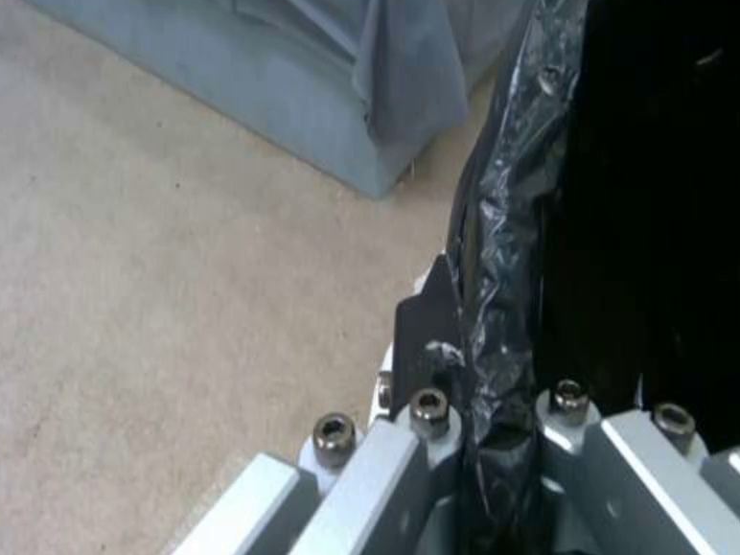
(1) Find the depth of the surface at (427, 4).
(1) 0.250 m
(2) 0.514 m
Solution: 2
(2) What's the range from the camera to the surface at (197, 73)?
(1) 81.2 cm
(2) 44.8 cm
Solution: 1
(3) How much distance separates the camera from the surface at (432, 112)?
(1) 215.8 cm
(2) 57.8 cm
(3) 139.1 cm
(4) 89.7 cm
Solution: 2
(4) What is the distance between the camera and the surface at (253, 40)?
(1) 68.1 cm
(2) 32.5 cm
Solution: 1
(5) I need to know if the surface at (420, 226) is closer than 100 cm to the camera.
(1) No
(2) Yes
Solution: 2
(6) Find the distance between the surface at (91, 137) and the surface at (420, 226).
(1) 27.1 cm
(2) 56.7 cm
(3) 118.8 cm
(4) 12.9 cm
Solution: 2
